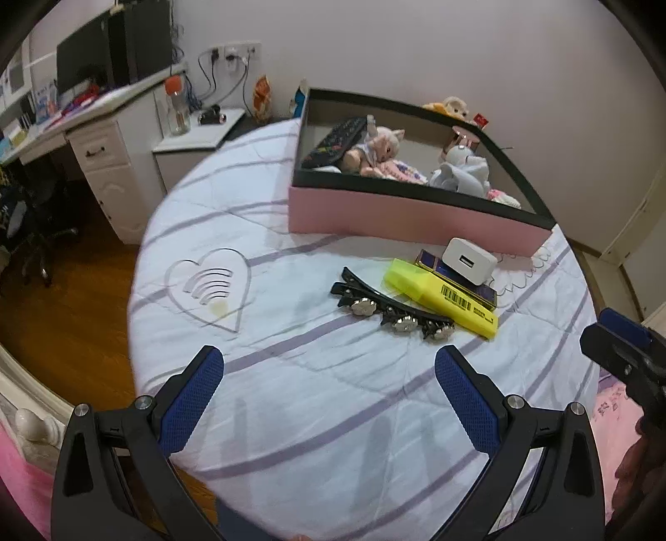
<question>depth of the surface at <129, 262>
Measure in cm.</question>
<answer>Roughly 98 cm</answer>
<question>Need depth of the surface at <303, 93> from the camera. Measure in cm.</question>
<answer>Roughly 83 cm</answer>
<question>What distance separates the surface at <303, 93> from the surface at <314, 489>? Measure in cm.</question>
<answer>Roughly 110 cm</answer>
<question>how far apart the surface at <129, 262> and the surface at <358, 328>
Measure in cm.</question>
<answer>Roughly 128 cm</answer>
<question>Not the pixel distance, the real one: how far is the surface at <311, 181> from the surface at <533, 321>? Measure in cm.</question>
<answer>Roughly 24 cm</answer>
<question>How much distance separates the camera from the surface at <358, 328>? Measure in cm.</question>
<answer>Roughly 16 cm</answer>
